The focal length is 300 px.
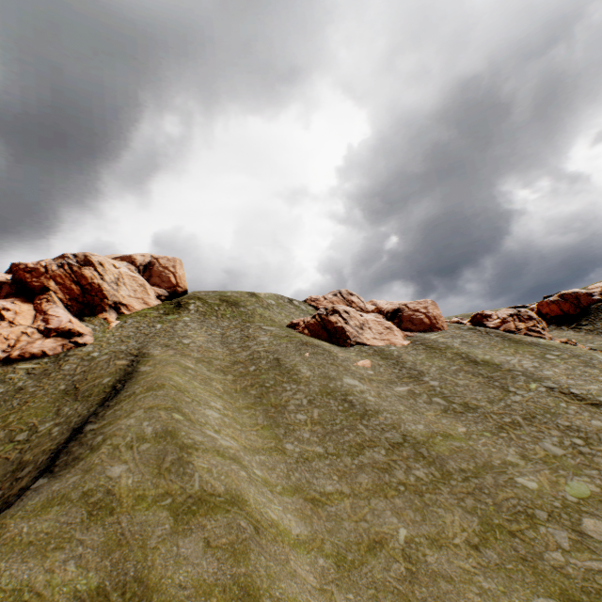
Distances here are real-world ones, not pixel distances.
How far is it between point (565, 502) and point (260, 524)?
54.5ft

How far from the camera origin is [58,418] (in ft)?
78.6

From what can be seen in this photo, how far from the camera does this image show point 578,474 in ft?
59.8

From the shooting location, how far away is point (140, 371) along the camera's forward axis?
28.1 meters

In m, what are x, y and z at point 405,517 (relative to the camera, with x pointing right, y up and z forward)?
(5.47, -11.30, 15.69)

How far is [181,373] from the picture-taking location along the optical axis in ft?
85.3

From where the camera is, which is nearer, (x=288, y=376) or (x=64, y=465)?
(x=64, y=465)

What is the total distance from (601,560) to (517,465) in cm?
582

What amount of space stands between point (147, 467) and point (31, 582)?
4.97 metres

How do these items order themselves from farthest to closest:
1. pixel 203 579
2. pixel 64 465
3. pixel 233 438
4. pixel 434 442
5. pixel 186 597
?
pixel 434 442, pixel 233 438, pixel 64 465, pixel 203 579, pixel 186 597

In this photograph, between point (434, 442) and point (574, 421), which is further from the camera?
point (574, 421)

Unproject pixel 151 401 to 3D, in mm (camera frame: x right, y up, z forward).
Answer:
(-9782, -6573, 19750)

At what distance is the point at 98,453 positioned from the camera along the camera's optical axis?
14.7m

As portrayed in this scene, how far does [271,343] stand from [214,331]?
10086mm

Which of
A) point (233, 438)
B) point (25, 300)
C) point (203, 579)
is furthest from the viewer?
point (25, 300)

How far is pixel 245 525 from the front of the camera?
12523 millimetres

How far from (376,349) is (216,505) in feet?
102

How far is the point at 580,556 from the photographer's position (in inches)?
541

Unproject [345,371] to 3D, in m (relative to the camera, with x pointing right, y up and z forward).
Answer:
(4.85, -7.61, 32.69)

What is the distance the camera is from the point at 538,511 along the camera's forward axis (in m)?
16.0

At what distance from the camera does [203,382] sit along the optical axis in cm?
2683

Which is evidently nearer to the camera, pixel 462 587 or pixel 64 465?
pixel 462 587

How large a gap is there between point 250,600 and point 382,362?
93.9 ft
